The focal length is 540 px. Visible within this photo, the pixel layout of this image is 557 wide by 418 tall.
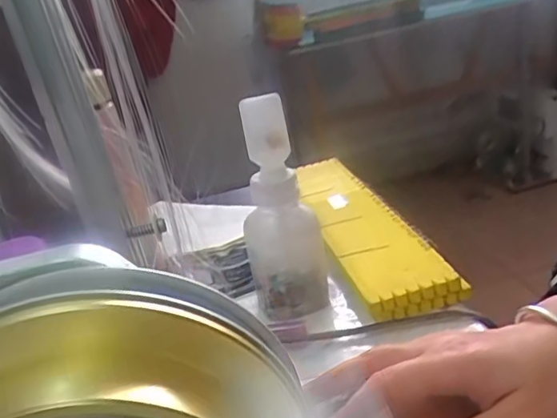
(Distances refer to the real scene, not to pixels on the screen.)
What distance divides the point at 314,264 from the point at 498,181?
1937 mm

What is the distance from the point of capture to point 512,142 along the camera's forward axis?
2.139 meters

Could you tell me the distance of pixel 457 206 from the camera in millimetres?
2099

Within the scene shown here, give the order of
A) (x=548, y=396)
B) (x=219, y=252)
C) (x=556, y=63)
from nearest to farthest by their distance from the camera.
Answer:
1. (x=548, y=396)
2. (x=219, y=252)
3. (x=556, y=63)

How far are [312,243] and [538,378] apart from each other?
0.203m

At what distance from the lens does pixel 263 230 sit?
0.451 meters

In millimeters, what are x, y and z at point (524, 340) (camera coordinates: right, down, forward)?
(143, 76, 311)

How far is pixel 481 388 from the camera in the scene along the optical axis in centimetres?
29.2

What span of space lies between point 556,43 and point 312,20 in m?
0.941

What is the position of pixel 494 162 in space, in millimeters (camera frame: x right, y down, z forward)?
(897, -195, 2230)

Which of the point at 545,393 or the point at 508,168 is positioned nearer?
the point at 545,393

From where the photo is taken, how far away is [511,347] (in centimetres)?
30.3

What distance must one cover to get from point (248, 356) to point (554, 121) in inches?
87.39

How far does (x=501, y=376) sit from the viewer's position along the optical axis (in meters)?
0.291

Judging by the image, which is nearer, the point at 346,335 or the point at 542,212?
the point at 346,335

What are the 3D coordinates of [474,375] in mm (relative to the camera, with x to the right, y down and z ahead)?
(106, 91, 291)

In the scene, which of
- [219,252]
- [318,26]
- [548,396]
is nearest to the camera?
[548,396]

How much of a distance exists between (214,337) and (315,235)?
30.8cm

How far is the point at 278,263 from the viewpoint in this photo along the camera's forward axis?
443mm

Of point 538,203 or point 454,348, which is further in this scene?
point 538,203

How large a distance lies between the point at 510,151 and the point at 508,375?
2.047 meters

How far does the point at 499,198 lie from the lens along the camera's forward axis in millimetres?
2106

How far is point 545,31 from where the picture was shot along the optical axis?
1900 mm
